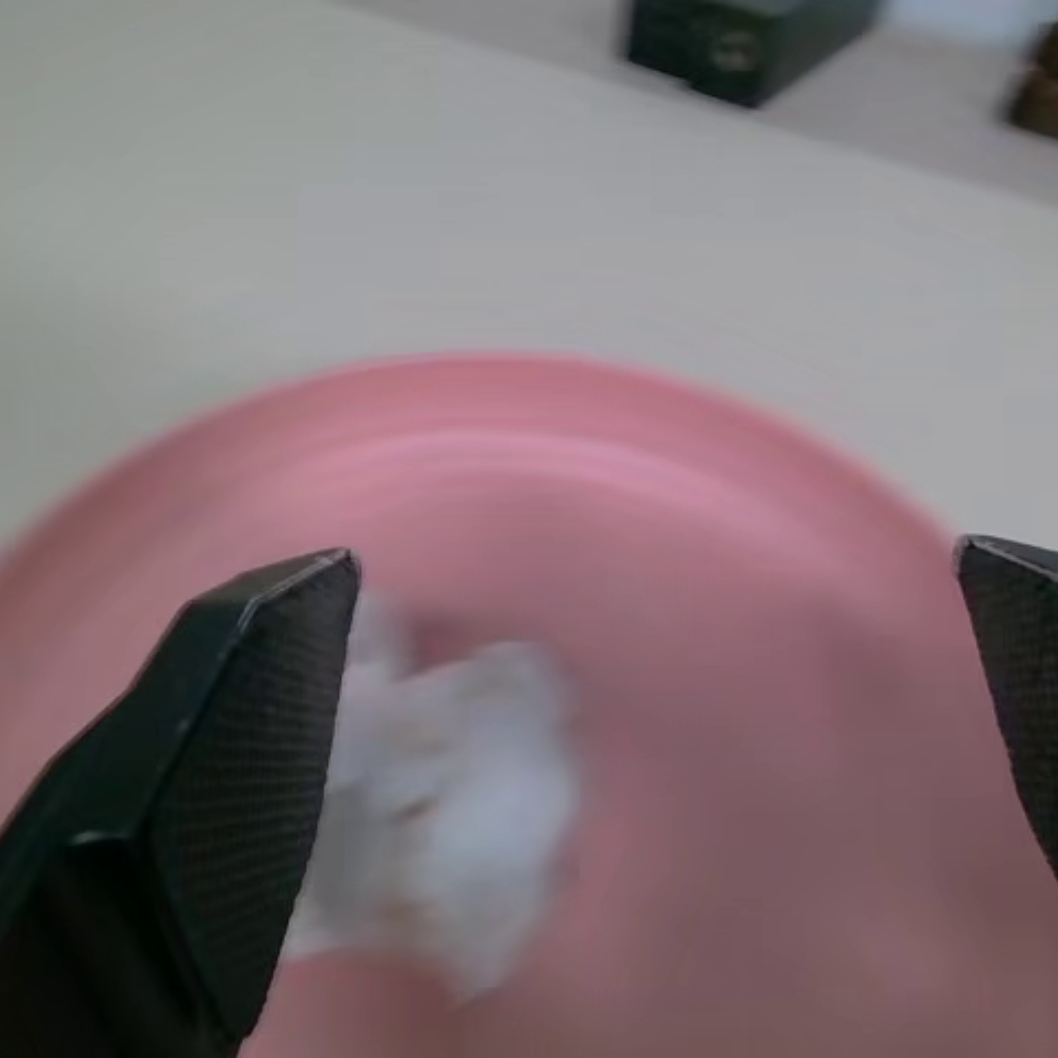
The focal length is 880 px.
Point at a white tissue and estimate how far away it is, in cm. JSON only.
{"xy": [455, 787], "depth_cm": 15.3}
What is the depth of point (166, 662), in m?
0.07
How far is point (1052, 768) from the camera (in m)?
0.08
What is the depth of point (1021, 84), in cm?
42.6
